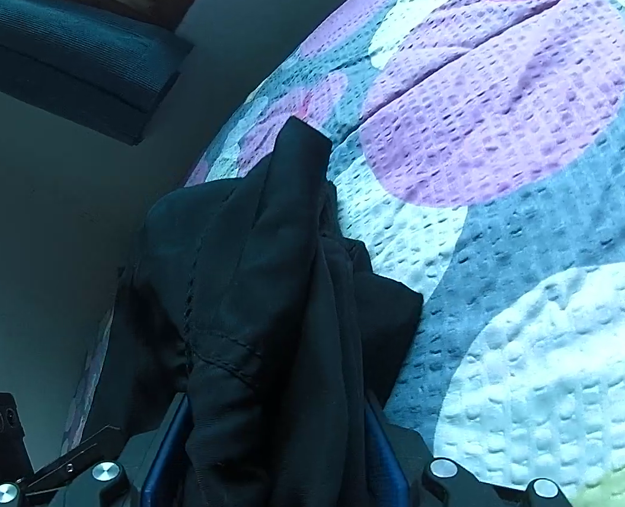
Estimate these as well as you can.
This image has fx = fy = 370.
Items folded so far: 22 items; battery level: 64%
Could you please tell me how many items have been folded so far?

22 items

Is the spot at (149, 63) or the quilt at pixel (568, 160) the nearer one? Answer in a sentence.

It's the quilt at pixel (568, 160).

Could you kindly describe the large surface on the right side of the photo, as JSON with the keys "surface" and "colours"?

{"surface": "textured patterned bedding", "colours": ["purple", "white", "blue-grey"]}

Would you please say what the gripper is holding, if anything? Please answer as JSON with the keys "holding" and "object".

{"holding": true, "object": "a bunched piece of black fabric"}

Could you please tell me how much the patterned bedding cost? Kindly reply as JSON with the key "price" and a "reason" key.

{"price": null, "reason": "The photo can't show what it cost."}

